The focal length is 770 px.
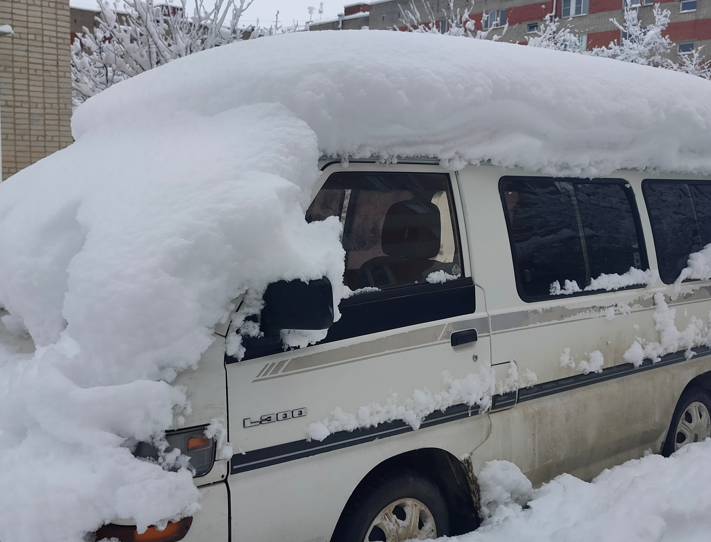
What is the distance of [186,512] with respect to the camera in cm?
255

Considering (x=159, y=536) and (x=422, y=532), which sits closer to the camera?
(x=159, y=536)

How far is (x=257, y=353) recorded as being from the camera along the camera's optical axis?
2749 millimetres

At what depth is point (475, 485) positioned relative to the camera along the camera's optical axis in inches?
138

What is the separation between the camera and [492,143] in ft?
11.8

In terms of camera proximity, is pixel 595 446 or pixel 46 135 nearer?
pixel 595 446

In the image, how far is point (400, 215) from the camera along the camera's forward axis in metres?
3.30

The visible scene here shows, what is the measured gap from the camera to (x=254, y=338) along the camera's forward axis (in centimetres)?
274

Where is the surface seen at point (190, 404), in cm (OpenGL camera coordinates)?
(-56, -45, -261)

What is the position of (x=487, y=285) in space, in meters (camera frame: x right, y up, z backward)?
(0.60, -0.07, -3.54)

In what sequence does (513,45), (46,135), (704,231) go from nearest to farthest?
1. (513,45)
2. (704,231)
3. (46,135)

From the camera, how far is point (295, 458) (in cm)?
285

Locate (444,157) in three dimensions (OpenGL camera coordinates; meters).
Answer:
(0.39, 0.50, -3.42)

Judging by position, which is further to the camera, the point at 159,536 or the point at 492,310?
the point at 492,310

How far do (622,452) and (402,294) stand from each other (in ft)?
6.15

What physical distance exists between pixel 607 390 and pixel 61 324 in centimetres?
276

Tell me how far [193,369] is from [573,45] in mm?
28476

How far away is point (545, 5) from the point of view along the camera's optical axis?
46787mm

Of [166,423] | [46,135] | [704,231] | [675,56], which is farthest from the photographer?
[675,56]

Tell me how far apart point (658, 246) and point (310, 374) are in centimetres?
255

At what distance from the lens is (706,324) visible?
4.76 m

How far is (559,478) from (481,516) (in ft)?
1.73

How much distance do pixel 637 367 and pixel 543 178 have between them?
1.23 m
